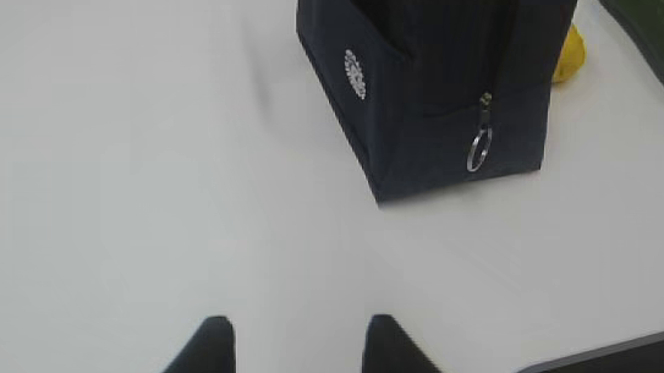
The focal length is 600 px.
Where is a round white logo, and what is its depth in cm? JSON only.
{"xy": [356, 73], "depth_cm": 40.4}
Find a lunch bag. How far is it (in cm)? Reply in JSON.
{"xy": [433, 62], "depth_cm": 32.7}
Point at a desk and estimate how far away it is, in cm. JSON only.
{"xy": [80, 171], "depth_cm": 47.3}
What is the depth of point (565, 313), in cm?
36.5
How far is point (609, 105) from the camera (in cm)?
45.7
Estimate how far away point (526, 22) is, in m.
0.323
